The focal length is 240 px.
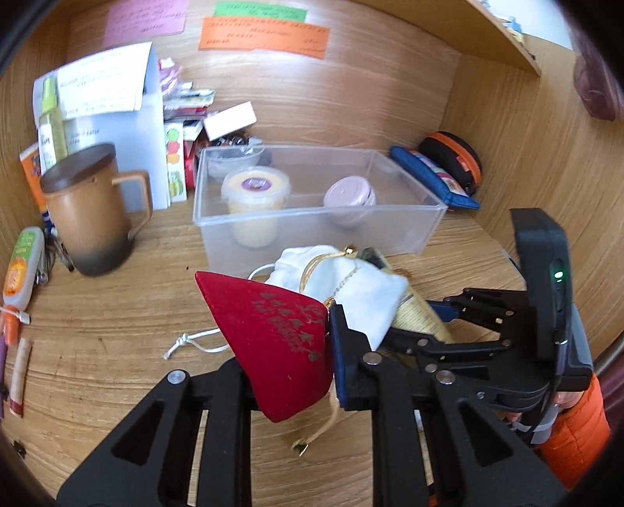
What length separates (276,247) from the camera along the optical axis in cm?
20.0

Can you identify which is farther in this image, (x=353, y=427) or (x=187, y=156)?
(x=187, y=156)

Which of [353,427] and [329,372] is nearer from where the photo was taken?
[329,372]

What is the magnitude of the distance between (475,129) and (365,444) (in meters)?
0.553

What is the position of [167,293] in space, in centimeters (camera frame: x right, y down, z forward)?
(-13.1, 3.6, 18.6)

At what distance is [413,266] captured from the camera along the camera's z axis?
273mm

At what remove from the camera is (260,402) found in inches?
2.68

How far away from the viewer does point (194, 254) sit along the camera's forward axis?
0.227 metres

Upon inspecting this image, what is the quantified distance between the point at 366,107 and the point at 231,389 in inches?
19.06

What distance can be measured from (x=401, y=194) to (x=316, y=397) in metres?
0.283

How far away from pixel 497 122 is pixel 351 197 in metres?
0.379

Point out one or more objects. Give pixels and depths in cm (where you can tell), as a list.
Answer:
- pink round case (351, 195): 25.9 cm
- black-orange case (456, 160): 37.1 cm
- yellow-lidded tub (256, 191): 21.1 cm
- brown lidded mug (90, 211)
- red velvet pouch (273, 343): 8.1 cm
- green bottle (51, 121)

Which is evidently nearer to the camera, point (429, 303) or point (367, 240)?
point (429, 303)

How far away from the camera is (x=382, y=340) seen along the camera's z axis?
165 millimetres

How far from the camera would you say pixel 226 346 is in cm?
16.4

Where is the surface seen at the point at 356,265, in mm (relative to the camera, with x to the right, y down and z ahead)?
(34, 10, 183)

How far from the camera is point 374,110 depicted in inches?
15.94

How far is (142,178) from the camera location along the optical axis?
16.5cm
